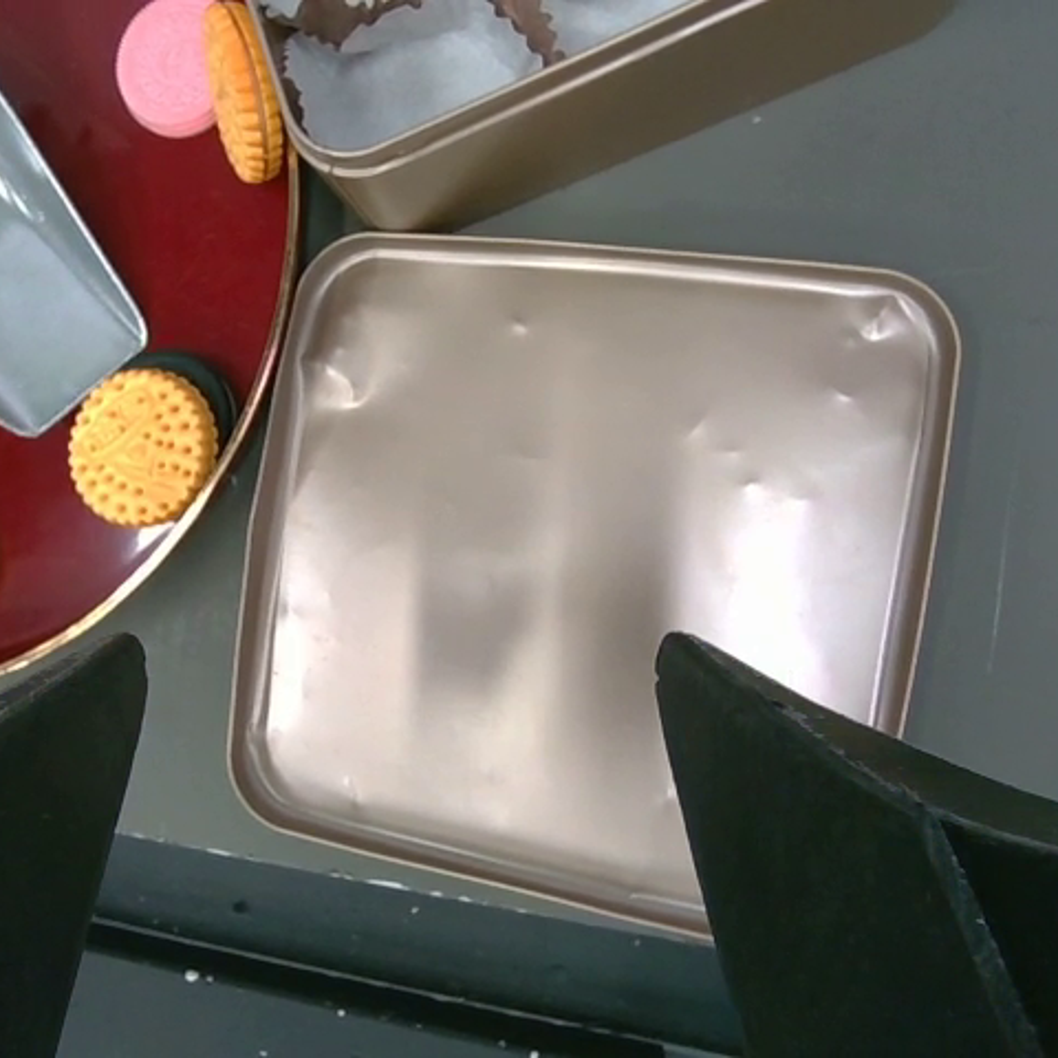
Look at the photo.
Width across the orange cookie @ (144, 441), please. That'd be about 4.4 cm.
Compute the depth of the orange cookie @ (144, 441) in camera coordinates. The depth is 25.6 cm.
